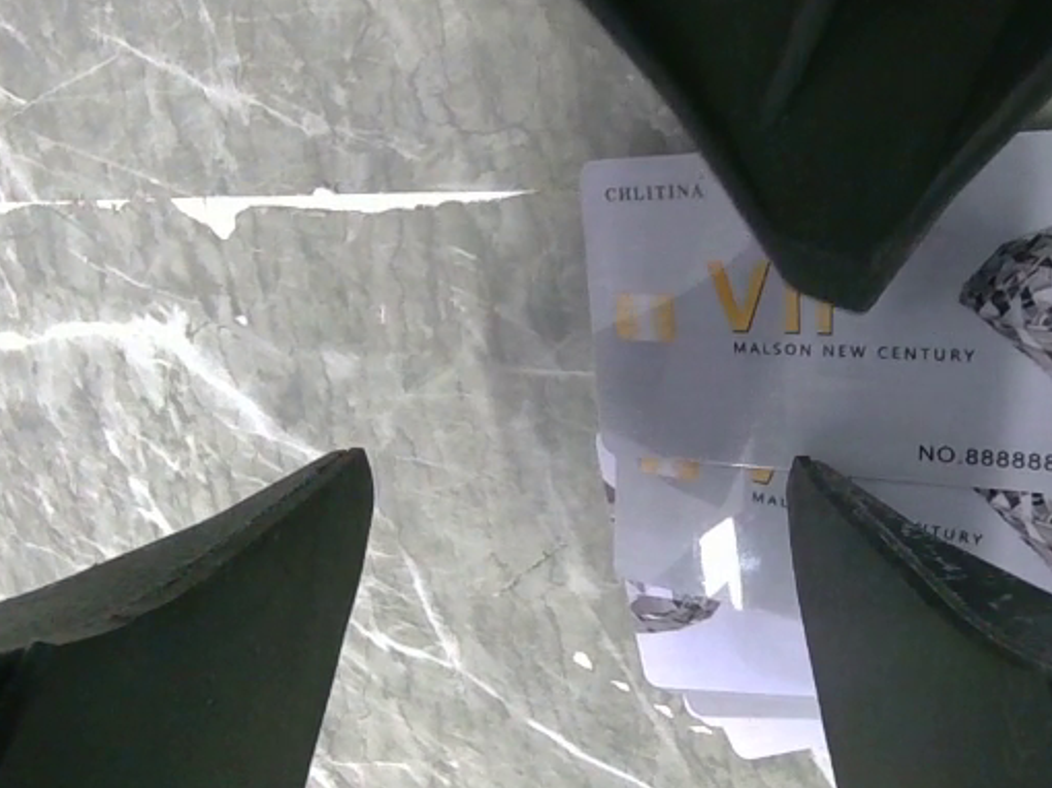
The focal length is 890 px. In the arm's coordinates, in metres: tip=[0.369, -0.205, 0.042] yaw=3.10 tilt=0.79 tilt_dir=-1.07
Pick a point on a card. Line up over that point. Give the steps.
Card: at (947, 388)
Going straight down, the gripper lands at: (632, 444)
Gap right in the picture: about 0.054 m
Gap up in the picture: about 0.018 m
Picture right, in the arm's axes = (cos(yaw), sin(yaw)) = (cos(3.10), sin(3.10)) = (-0.999, 0.042)
Picture up, in the arm's axes = (-sin(yaw), cos(yaw)) = (-0.042, -0.999)
Move = gap right * picture right + gap up * picture up = 0.054 * (-0.999, 0.042) + 0.018 * (-0.042, -0.999) = (-0.055, -0.016) m
Target = tip + move = (0.369, -0.205) + (-0.055, -0.016) = (0.314, -0.221) m
Distance to move = sqrt((-0.055)^2 + (-0.016)^2) = 0.057 m
Lined up before moving (within 0.02 m)? 0.057 >= 0.02, so no
